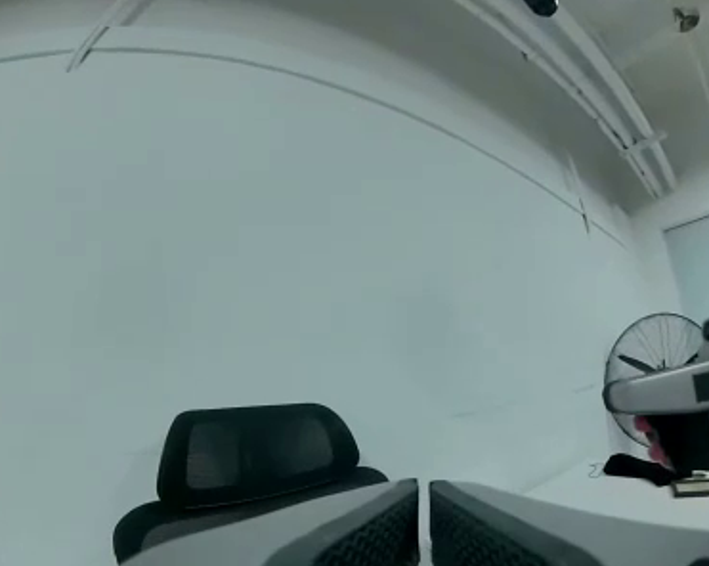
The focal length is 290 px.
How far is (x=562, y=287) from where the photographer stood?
1.146 meters

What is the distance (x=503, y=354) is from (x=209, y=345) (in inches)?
34.41

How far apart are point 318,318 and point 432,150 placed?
784 mm

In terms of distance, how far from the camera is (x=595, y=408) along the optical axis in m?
1.008

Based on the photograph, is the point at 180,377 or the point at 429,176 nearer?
the point at 180,377

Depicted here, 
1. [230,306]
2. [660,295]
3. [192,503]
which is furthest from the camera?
[660,295]

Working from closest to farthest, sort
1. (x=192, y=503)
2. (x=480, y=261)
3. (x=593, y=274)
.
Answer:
(x=192, y=503)
(x=480, y=261)
(x=593, y=274)

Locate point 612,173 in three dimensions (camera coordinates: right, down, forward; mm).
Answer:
(2564, -1287, 2227)

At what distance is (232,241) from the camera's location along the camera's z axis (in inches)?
26.89

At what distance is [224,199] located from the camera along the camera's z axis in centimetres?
70.6

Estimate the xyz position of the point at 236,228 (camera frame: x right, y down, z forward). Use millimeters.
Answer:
(-281, -132, 695)

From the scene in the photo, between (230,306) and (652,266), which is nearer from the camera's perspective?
(230,306)

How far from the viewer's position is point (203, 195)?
0.690 m

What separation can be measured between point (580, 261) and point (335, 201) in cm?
137.0

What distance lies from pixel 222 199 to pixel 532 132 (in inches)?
71.03

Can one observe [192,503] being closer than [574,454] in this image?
Yes

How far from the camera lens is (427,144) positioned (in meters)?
1.048

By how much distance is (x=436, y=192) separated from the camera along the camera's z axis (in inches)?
38.68

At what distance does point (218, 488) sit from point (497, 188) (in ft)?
4.495

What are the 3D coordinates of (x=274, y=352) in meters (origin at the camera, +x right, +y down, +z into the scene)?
(-0.182, 0.150, 0.636)

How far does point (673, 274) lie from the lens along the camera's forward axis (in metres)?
1.631

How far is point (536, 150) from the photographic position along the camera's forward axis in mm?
1477

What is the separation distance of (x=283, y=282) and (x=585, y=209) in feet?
6.410
